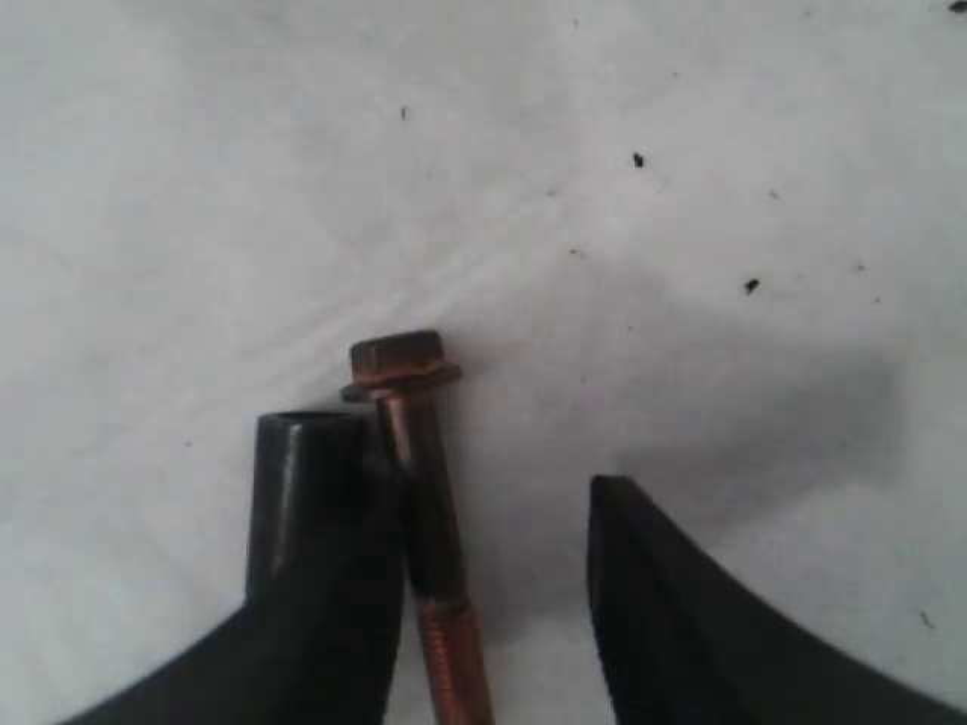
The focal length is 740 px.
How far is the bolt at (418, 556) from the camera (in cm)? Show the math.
Real size ≈ 5.7 cm
Endpoints: (397, 336), (431, 692)
Size in pixels = √((431 - 397)² + (692 - 336)²) = 358 px
Depth = focal length × real size / size in pixels = 740 × 5.7 / 358 = 11.8 cm
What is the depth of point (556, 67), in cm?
13.0
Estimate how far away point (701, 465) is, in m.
0.130
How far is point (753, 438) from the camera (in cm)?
13.1
